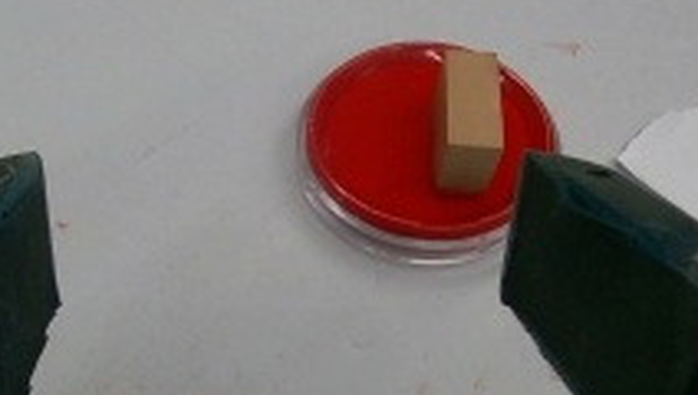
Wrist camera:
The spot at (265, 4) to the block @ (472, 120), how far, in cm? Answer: 11.5 cm
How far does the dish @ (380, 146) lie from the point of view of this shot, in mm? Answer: 225 mm
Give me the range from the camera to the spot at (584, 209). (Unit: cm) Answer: 9.7 cm
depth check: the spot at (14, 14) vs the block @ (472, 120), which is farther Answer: The spot at (14, 14)
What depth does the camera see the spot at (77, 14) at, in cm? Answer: 27.1 cm
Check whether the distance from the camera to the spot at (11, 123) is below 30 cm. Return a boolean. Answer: True
